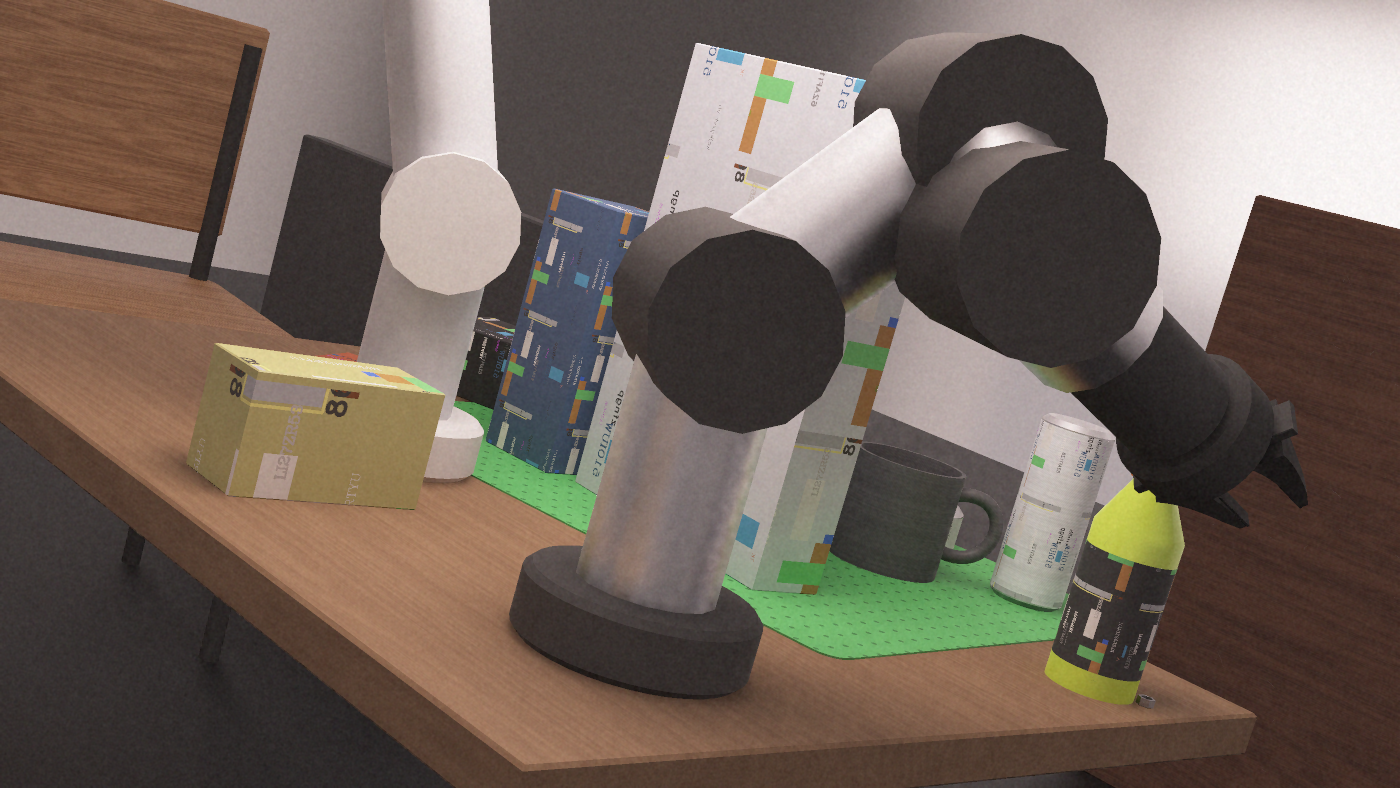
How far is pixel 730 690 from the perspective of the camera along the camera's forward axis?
2.802 feet

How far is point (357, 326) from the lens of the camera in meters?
3.040

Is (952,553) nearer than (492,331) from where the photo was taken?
Yes

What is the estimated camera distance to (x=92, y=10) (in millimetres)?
2479

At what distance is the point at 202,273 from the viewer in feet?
8.723

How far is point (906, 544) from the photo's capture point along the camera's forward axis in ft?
3.966

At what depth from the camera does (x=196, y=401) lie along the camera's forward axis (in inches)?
45.54

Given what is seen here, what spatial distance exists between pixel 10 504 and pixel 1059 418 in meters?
2.128

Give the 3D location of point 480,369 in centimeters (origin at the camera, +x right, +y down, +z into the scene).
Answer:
(-17.6, -2.0, 141.0)

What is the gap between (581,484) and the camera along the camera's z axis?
1223 mm

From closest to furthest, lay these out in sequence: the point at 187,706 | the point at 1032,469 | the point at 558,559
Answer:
the point at 558,559 < the point at 1032,469 < the point at 187,706

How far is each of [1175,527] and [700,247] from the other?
0.402 m

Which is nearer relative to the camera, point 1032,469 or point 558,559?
point 558,559

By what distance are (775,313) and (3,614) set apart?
1.884m

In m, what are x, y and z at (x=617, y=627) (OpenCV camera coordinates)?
(-0.039, 0.109, 0.821)

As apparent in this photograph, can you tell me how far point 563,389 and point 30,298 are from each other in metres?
1.203

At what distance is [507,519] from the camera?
3.544 ft

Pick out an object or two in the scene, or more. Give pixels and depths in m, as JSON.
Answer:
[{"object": "box", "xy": [313, 429], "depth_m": 0.980}, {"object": "can", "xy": [1051, 512], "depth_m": 1.224}]
